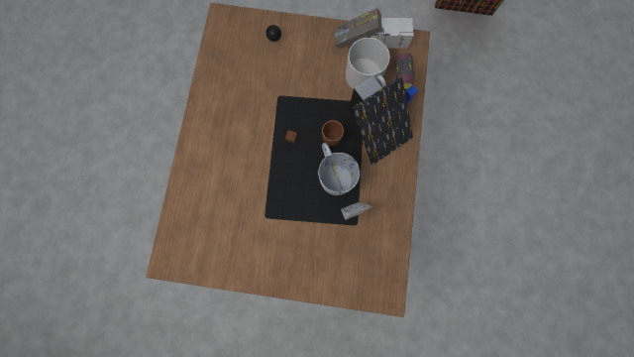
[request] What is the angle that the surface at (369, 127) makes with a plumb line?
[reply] 36°
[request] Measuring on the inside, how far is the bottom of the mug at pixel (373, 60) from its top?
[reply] 8.6 cm
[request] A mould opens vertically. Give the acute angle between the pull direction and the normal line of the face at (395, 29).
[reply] 0°
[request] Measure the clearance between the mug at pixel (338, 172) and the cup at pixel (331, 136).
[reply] 0.8 cm
